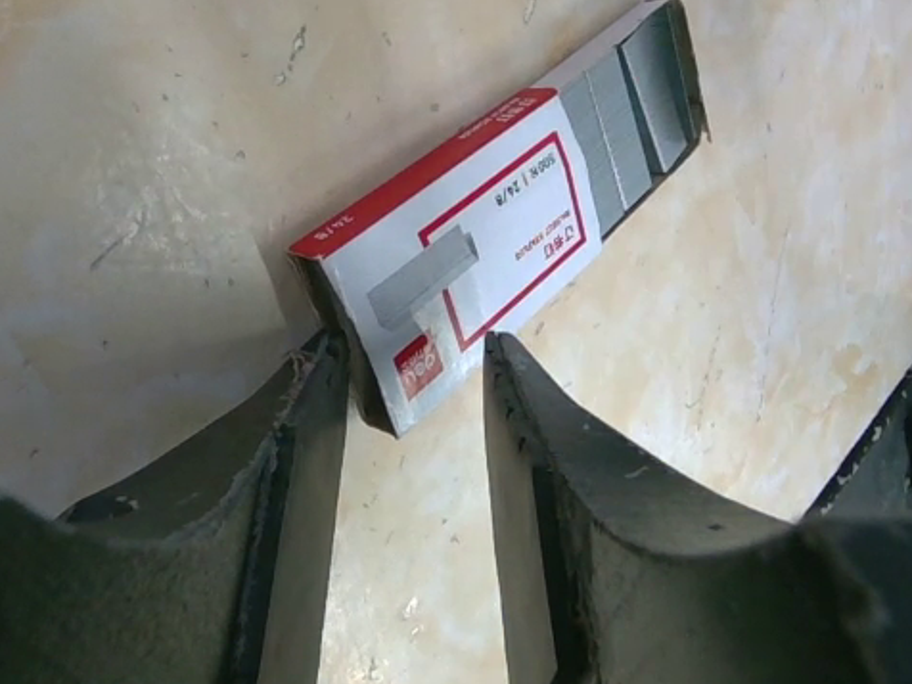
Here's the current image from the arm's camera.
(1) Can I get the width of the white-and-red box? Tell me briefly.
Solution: Maybe 1.5 inches.
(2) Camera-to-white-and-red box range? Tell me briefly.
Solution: It's 6.1 inches away.
